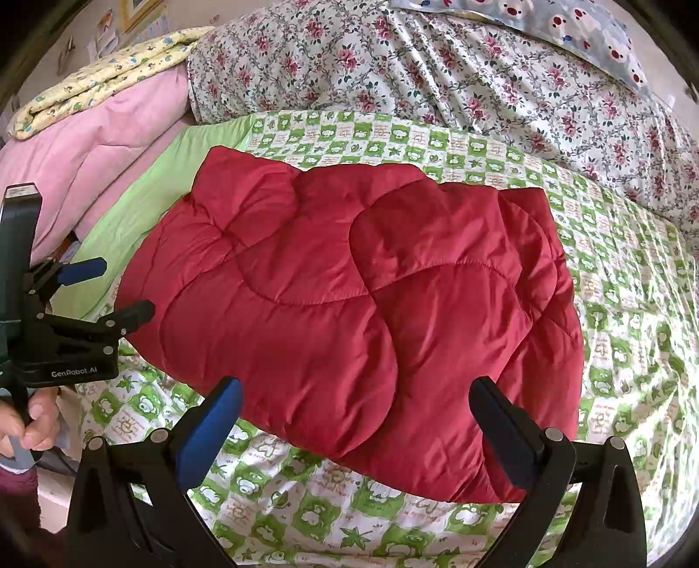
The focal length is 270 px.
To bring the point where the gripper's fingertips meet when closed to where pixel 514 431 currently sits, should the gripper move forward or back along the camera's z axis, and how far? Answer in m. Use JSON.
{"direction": "back", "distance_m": 0.063}

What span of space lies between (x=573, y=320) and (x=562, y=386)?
0.201ft

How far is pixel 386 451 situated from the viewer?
0.14 m

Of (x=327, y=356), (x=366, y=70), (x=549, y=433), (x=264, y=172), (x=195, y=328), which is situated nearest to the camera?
(x=549, y=433)

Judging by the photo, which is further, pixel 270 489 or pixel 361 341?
pixel 270 489

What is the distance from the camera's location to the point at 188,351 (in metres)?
0.18

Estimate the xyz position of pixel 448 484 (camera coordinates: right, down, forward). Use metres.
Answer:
(0.059, 0.116, 0.133)

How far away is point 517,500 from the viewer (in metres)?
0.12

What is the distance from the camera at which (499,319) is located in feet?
0.55

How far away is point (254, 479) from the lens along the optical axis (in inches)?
8.21

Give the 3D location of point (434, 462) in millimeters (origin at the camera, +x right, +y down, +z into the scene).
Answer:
(48, 98, 134)

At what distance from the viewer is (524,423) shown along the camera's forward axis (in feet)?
0.22

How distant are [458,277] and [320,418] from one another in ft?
0.45

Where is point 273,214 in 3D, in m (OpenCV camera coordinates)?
(-0.083, -0.086, 0.258)

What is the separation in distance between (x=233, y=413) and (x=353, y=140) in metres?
0.56

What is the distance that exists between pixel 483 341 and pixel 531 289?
0.254ft

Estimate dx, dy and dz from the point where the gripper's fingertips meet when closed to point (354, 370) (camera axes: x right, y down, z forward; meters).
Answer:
(-0.001, 0.007, 0.030)

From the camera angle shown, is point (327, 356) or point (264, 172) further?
point (264, 172)

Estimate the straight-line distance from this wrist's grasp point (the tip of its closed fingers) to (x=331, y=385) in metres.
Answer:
0.04

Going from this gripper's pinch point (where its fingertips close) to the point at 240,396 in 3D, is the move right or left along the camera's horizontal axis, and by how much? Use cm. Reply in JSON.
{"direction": "left", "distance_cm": 4.9}

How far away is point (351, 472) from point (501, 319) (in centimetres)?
16.9

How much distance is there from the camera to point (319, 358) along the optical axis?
16.4 centimetres

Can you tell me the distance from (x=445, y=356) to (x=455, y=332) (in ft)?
0.06

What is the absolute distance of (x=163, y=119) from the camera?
19.39 inches

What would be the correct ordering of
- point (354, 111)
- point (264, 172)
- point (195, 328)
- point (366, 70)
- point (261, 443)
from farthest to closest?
point (354, 111)
point (366, 70)
point (264, 172)
point (261, 443)
point (195, 328)

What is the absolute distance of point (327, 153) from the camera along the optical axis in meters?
0.50

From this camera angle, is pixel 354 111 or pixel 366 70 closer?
pixel 366 70
